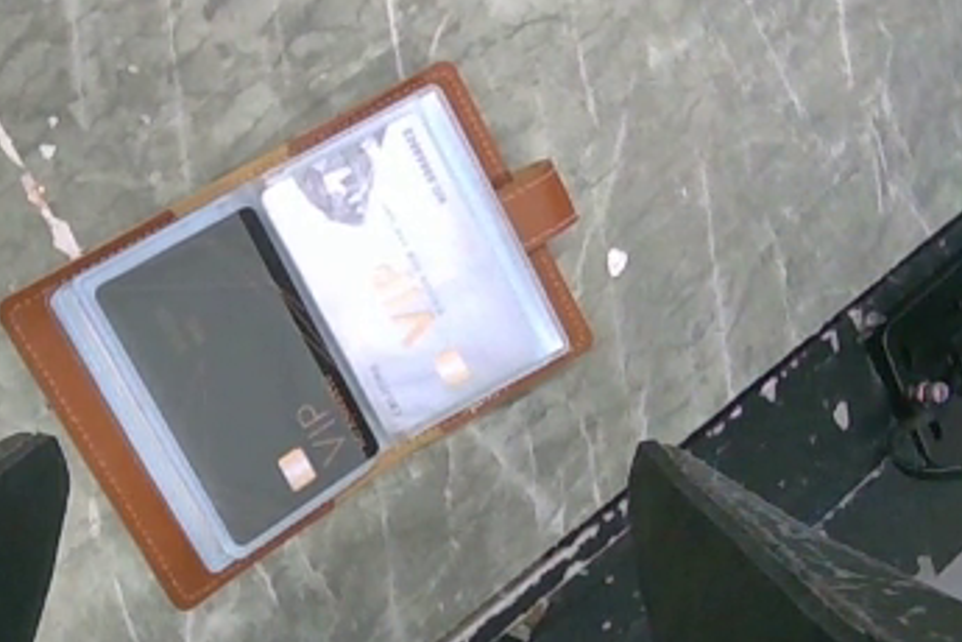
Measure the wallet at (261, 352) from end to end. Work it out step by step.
Actual size: about 16.5 cm
Endpoints: (87, 460), (555, 171)
Size in pixels = sqrt((555 - 87)^2 + (460 - 171)^2) = 550 px
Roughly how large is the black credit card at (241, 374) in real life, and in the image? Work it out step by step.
Actual size: about 8.5 cm
Endpoints: (171, 246), (310, 501)
Size in pixels = sqrt((310 - 171)^2 + (501 - 246)^2) = 290 px
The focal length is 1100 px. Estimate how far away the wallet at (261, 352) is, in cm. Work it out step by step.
Depth = focal length * actual size / size in pixels = 1100 * 16.5 / 550 = 33.0 cm
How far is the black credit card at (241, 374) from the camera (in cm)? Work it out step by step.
Depth = focal length * actual size / size in pixels = 1100 * 8.5 / 290 = 32.2 cm
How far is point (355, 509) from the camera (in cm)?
34.9
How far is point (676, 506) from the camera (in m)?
0.131
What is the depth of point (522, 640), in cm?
37.4
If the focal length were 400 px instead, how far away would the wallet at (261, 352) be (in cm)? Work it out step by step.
Depth = focal length * actual size / size in pixels = 400 * 16.5 / 550 = 12.0 cm
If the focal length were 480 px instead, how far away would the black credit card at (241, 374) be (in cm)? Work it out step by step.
Depth = focal length * actual size / size in pixels = 480 * 8.5 / 290 = 14.1 cm
